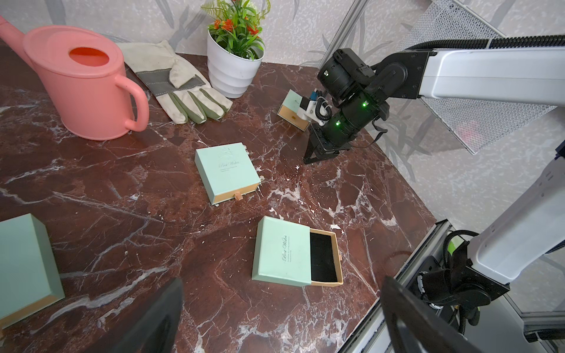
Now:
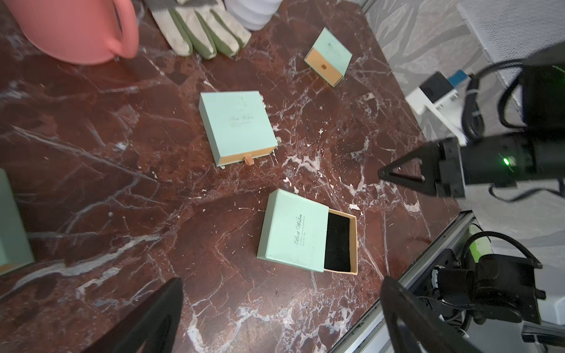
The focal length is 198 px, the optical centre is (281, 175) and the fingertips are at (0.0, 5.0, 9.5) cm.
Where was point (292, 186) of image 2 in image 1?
[278, 214]
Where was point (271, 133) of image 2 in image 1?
[255, 173]
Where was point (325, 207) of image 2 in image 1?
[306, 227]
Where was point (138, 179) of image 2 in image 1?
[148, 222]
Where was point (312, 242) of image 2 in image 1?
[298, 258]
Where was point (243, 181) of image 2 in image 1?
[234, 215]
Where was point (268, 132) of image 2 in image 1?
[251, 172]
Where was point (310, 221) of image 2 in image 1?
[294, 240]
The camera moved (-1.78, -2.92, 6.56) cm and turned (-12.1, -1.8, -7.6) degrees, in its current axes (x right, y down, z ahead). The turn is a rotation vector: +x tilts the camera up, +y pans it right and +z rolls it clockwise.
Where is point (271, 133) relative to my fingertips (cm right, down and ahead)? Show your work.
Same point in image 1: (255, 173)
Lens distortion: small
With the camera's turn undone = (255, 173) rotated by (12.1, 1.8, 7.6) degrees = (264, 128)
Shift in x = 264 - 271 = -7 px, too small to triangulate
Depth ≈ 31.0 cm
Right of the camera ≈ -1.5 cm
Down from the camera ≈ -6.2 cm
Offset = (right, down, depth) - fingertips = (-1.5, -6.2, 31.0) - (0.0, 5.0, 9.5) = (-1.5, -11.2, 21.5) cm
If I closed now, would that point be between the fingertips? no
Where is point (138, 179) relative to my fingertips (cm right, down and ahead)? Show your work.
Same point in image 1: (148, 222)
Lens distortion: small
With the camera's turn undone = (148, 222) rotated by (12.1, 1.8, 7.6) degrees = (157, 162)
Shift in x = 157 - 138 = 19 px
Pixels from centre = 157 - 281 = -124 px
Depth = (focal length · move right - pixels from centre · move ahead) / shift = (198 · (-1.78) - (-124) · 6.56) / 19 = (-352.44 - (-813.44)) / 19 = 461 / 19 = 24.3 cm
Right of the camera = (x - centre x) · depth / focal length = (138 - 281) · 24.3 / 198 = -17.6 cm
Down from the camera = (y - centre y) · depth / focal length = (179 - 175) · 24.3 / 198 = 0.5 cm
Offset = (right, down, depth) - fingertips = (-17.6, 0.5, 24.3) - (0.0, 5.0, 9.5) = (-17.6, -4.5, 14.8) cm
If I closed now, would that point be between the fingertips? no
